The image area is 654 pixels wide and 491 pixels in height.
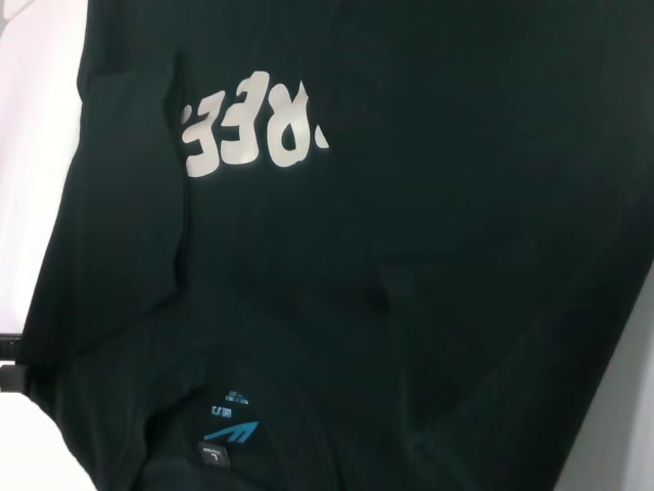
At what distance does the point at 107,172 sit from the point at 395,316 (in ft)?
0.953

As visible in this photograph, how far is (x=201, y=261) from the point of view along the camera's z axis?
0.371m

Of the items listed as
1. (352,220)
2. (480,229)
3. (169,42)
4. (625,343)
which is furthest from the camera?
(169,42)

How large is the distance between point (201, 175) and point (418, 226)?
0.175m

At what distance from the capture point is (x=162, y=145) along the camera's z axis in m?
0.417

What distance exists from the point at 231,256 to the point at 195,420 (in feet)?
0.318

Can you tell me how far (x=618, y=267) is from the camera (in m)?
0.206

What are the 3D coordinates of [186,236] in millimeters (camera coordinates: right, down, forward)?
(-91, -6, 387)

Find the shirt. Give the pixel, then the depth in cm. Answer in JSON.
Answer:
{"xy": [429, 205], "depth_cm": 26.1}

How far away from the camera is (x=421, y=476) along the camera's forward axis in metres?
0.246

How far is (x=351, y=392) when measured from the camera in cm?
27.8

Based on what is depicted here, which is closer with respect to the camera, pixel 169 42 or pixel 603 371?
pixel 603 371

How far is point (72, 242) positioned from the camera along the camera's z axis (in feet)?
1.577

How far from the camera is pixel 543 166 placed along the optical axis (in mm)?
230

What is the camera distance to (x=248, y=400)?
0.327 meters

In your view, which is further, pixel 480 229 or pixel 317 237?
pixel 317 237

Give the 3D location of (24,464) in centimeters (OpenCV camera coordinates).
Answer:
(-24.8, 17.5, 50.1)

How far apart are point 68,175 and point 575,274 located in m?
0.424
